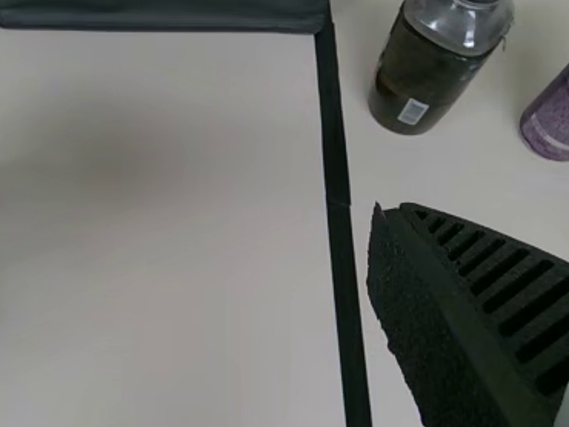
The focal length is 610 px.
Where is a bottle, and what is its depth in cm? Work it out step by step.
Pixel: (452, 22)
Endpoints: (404, 3), (483, 64)
Size in pixels = √((483 − 404)² + (64 − 3)²) = 100 px
True size ≈ 6.7 cm
Distance from the camera = focal length × true size ÷ size in pixels = 610 × 6.7 ÷ 100 = 40.9 cm
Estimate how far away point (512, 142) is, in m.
0.501
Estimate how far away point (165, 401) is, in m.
0.409
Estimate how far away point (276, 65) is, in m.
0.527
